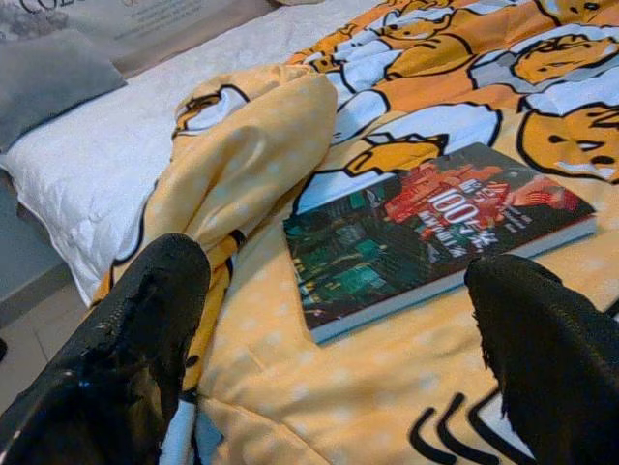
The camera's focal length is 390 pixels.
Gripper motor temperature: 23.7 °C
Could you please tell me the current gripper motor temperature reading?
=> It is 23.7 °C.
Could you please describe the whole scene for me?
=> A thick paperback book with a dark, red and green cover lies on a yellow-orange cartoon-print blanket spread over a bed. White bedding and pillows are visible at the upper left, with a bit of tiled floor beyond the edge of the bed. Two black gripper fingers reach in from the lower corners of the picture.
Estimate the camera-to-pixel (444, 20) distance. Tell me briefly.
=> About 0.678m.
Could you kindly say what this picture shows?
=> The picture shows a book resting on a colourful blanket on a bed, with two black gripper fingers in the foreground.
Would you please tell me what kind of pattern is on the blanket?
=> The blanket has a cartoon print in yellow, orange and white with bold black outlines, along with some pale polka dots.
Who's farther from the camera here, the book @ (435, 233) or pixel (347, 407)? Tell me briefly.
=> I'd go with the book @ (435, 233).
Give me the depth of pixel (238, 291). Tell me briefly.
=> 0.323m, roughly.
